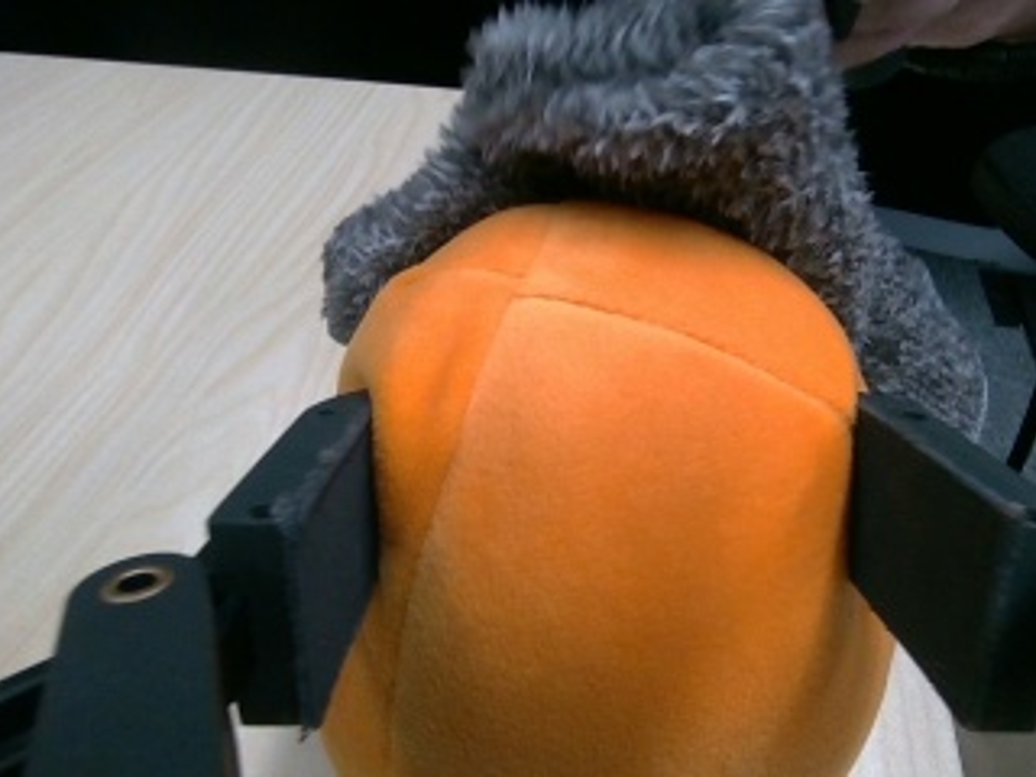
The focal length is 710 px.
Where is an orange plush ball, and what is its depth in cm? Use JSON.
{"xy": [619, 626], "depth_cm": 8.0}
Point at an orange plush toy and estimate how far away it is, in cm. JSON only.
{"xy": [645, 283], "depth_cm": 8.7}
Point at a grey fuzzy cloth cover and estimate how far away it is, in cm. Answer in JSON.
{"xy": [655, 105], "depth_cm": 10.4}
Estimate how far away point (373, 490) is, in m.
0.090
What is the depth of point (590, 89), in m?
0.107
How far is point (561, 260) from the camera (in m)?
0.088
